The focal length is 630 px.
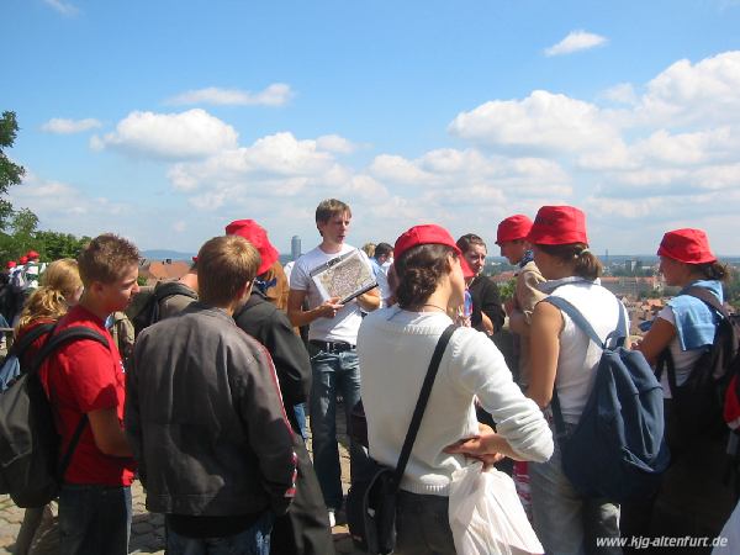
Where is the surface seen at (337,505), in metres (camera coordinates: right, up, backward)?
(-0.23, -1.61, -4.44)

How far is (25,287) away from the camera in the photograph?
991 centimetres

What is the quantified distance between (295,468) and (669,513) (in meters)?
2.39

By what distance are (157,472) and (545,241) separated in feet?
6.35

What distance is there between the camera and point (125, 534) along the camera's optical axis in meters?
2.67

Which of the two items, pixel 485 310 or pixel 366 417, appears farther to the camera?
pixel 485 310

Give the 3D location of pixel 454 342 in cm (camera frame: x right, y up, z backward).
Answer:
(28, -21, -206)

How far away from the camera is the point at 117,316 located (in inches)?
309

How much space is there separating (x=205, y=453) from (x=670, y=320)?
2.39m

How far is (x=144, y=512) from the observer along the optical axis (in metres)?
4.67

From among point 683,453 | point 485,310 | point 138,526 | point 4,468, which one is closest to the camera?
point 4,468

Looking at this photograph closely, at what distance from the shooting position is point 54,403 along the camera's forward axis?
8.33 feet

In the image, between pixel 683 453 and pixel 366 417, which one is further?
pixel 683 453

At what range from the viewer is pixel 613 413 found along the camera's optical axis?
2.59 m

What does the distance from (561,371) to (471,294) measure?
2.80 meters

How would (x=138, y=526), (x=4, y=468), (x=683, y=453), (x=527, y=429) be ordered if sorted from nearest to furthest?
(x=527, y=429) → (x=4, y=468) → (x=683, y=453) → (x=138, y=526)

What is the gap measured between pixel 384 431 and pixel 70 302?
2219 millimetres

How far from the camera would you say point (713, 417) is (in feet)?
10.5

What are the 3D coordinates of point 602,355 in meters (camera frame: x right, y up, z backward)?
(0.99, -0.33, -2.67)

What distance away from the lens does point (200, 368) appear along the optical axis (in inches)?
84.9

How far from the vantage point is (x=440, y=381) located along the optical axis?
82.2 inches

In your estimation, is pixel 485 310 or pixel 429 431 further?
pixel 485 310

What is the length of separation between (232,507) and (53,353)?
3.08 ft
